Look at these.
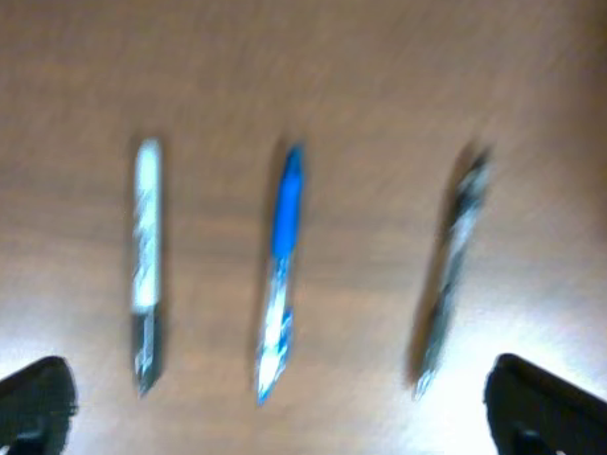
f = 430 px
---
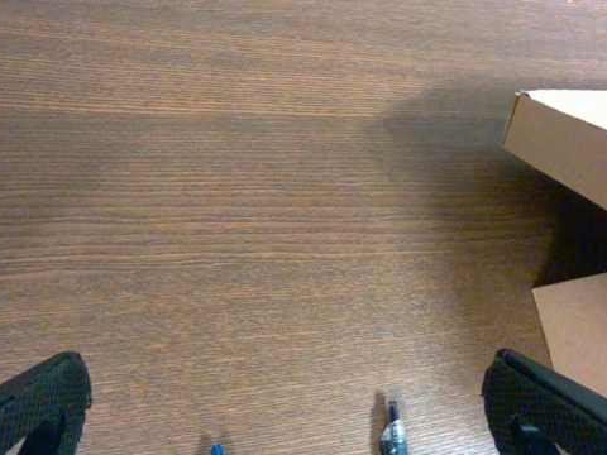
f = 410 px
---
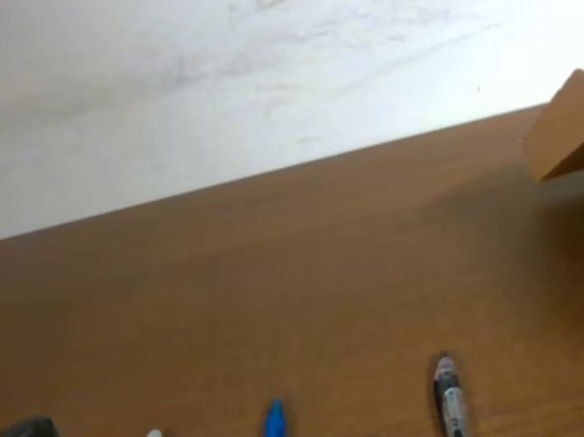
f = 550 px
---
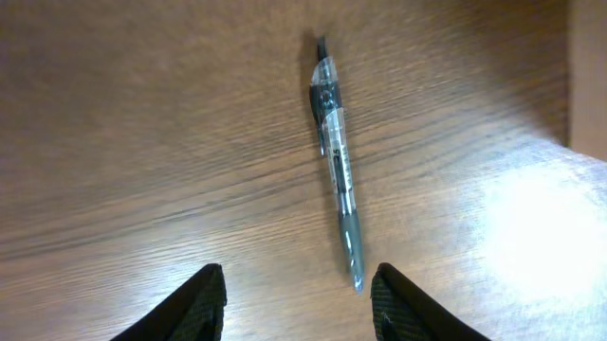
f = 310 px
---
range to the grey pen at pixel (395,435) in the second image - 0.23 m
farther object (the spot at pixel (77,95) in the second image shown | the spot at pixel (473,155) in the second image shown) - the spot at pixel (473,155) in the second image shown
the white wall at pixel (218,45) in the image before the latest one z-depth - 0.57 m
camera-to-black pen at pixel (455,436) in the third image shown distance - 0.26 m
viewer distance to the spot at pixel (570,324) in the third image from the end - 0.26 m
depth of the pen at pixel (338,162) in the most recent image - 0.16 m
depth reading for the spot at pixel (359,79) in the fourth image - 0.15 m
